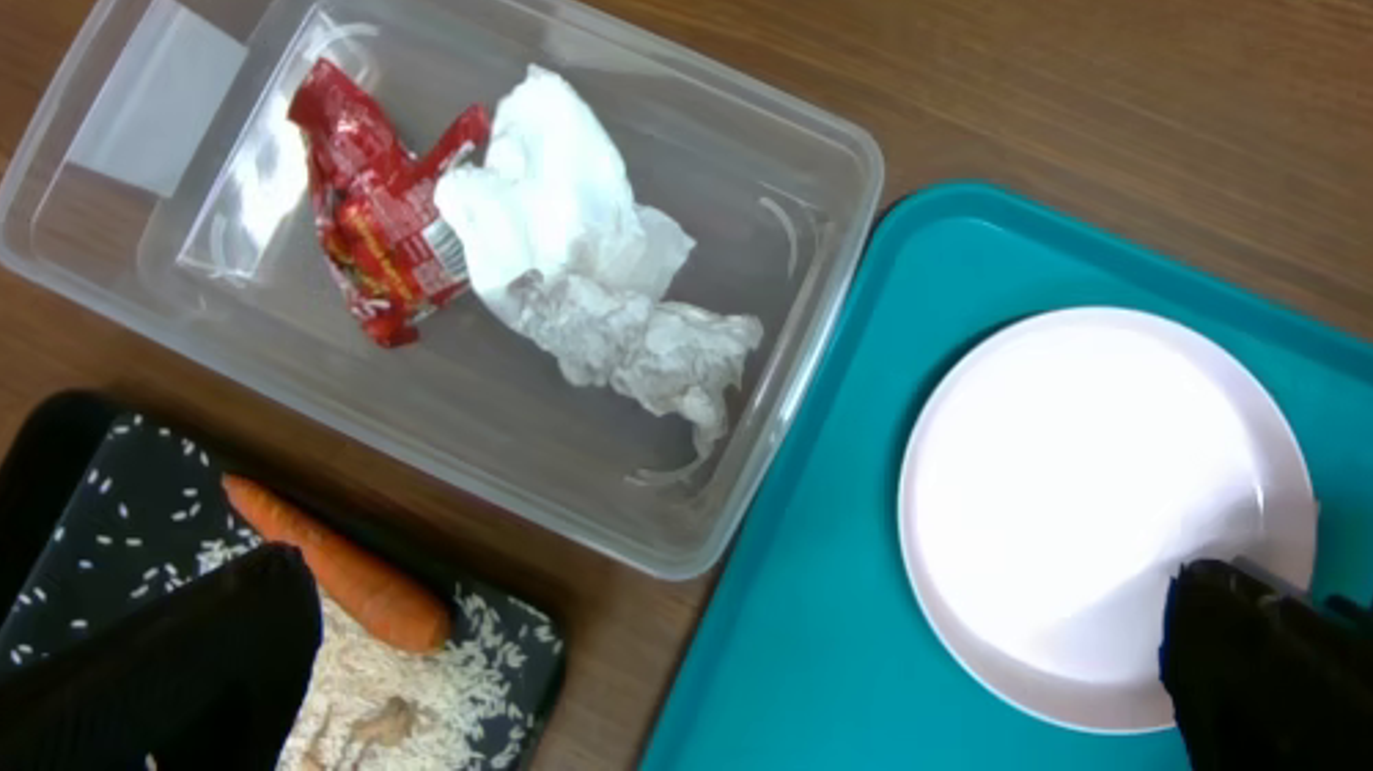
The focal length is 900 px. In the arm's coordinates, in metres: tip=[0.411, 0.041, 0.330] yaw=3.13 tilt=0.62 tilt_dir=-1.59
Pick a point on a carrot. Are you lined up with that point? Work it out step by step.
Carrot: at (391, 605)
Where the gripper would land, going straight down: (736, 469)
Gap right in the image ~ -0.153 m
Gap up in the image ~ -0.064 m
Image right, in the arm's axes = (cos(yaw), sin(yaw)) = (cos(3.13), sin(3.13)) = (-1.000, 0.012)
Image up, in the arm's axes = (-sin(yaw), cos(yaw)) = (-0.012, -1.000)
Move = gap right * image right + gap up * image up = -0.153 * (-1.000, 0.012) + (-0.064) * (-0.012, -1.000) = (0.154, 0.062) m
Target = tip + move = (0.411, 0.041) + (0.154, 0.062) = (0.565, 0.103) m
Length of the move = sqrt(0.154**2 + 0.062**2) = 0.166 m
Lined up (within 0.02 m)? 0.166 >= 0.02, so no
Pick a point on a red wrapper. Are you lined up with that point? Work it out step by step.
Red wrapper: at (391, 245)
Where the gripper would land, going straight down: (736, 469)
Gap right in the image ~ -0.160 m
Gap up in the image ~ 0.097 m
Image right, in the arm's axes = (cos(yaw), sin(yaw)) = (cos(3.13), sin(3.13)) = (-1.000, 0.012)
Image up, in the arm's axes = (-sin(yaw), cos(yaw)) = (-0.012, -1.000)
Move = gap right * image right + gap up * image up = -0.160 * (-1.000, 0.012) + 0.097 * (-0.012, -1.000) = (0.159, -0.099) m
Target = tip + move = (0.411, 0.041) + (0.159, -0.099) = (0.570, -0.058) m
Length of the move = sqrt(0.159**2 + (-0.099)**2) = 0.187 m
Lined up (within 0.02 m)? 0.187 >= 0.02, so no
